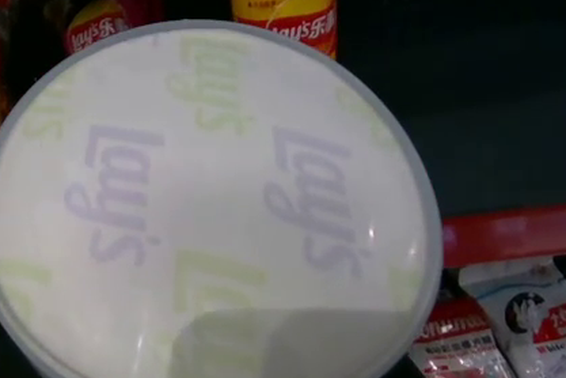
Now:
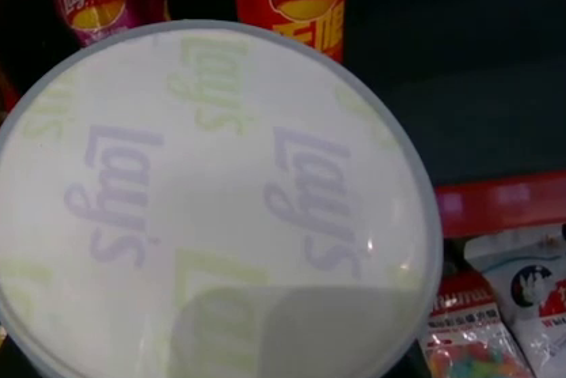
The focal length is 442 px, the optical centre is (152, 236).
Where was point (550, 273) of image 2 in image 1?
[543, 300]
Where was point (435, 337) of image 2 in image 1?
[431, 363]
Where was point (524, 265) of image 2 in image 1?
[517, 292]
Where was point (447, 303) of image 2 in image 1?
[443, 329]
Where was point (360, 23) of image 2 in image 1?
[353, 62]
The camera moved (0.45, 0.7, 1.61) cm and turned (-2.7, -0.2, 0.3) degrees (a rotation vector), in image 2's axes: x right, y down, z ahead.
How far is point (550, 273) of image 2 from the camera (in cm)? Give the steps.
Same point in image 1: (543, 300)
Lens distortion: small
Corrected for the turn = (543, 300) rotated by (2.7, 0.2, -0.3) degrees = (544, 277)
Disparity in x = 544 - 550 = -6 px, too small to triangulate
Depth by eye: about 62.3 cm
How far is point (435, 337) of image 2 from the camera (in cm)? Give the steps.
Same point in image 1: (431, 363)
Lens distortion: small
Corrected for the turn = (431, 363) rotated by (2.7, 0.2, -0.3) degrees = (430, 340)
Disparity in x = 430 - 435 = -5 px, too small to triangulate
Depth by eye: about 62.0 cm
